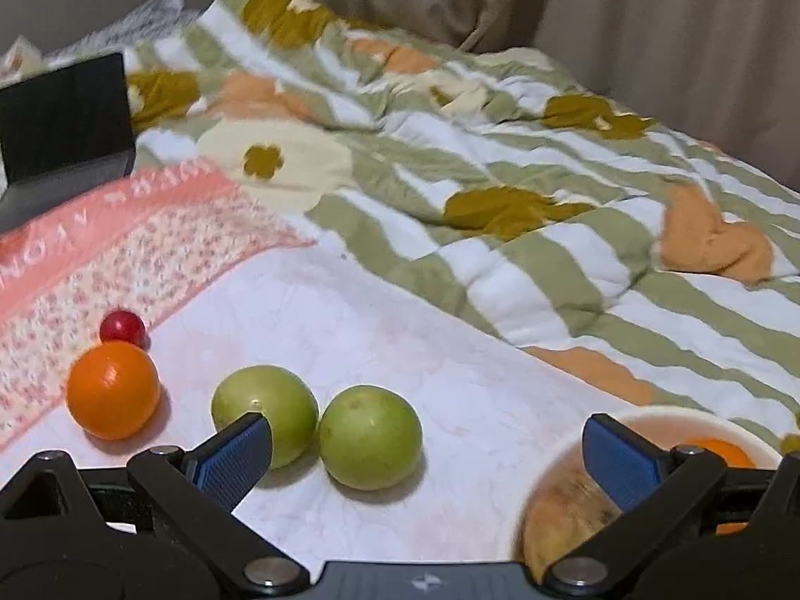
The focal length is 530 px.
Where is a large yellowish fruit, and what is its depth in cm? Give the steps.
Position in the image: (270, 390)
Edge pixels: (224, 379), (311, 441)
Size in pixels = √((311 - 224)² + (441 - 379)²) = 107 px
Actual size ≈ 5.4 cm
Depth = focal length · actual size / size in pixels = 530 · 5.4 / 107 = 26.7 cm
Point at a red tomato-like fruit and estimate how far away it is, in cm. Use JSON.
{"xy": [121, 323], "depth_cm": 29.7}
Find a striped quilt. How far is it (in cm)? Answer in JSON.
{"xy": [602, 241], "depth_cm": 67.7}
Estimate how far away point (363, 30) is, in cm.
126.8
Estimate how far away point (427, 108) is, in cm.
92.0
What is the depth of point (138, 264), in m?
0.372
